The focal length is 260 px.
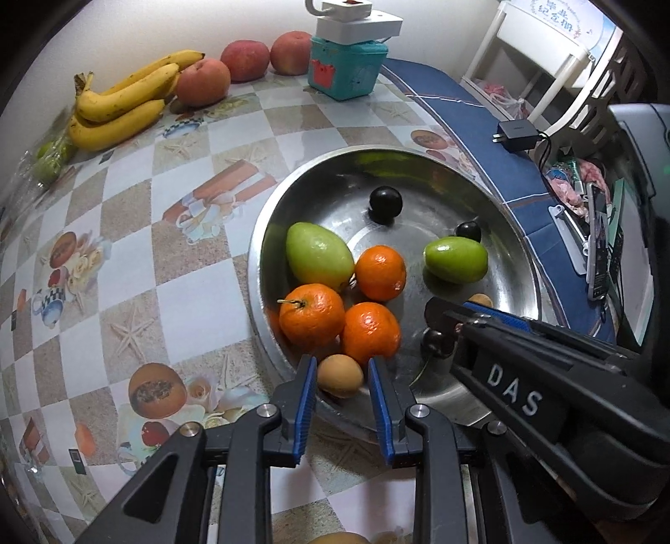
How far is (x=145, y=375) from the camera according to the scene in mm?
140

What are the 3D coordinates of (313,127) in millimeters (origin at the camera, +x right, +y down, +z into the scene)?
(-28, -179, 234)

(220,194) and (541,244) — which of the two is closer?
(220,194)

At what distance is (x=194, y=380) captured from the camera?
0.148 m

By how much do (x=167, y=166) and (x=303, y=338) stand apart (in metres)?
0.226

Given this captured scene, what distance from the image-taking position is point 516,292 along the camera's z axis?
0.194m

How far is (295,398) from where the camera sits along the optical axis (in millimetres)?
88

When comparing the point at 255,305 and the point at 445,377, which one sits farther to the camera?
the point at 445,377

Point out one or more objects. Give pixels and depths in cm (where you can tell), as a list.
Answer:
- teal box [348, 71]
- steel bowl [260, 234]: 15.3 cm

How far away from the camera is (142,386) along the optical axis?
13.7 cm

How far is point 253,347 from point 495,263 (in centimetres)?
22.1

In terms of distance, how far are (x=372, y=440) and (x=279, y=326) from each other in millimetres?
84

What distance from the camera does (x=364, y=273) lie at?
16.2 centimetres

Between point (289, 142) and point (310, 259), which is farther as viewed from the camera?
point (289, 142)

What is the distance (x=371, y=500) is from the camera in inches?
5.42

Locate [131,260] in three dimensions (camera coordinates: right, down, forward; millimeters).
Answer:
(-175, -29, 163)

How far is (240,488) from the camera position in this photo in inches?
1.86

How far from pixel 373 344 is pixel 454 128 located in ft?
1.106
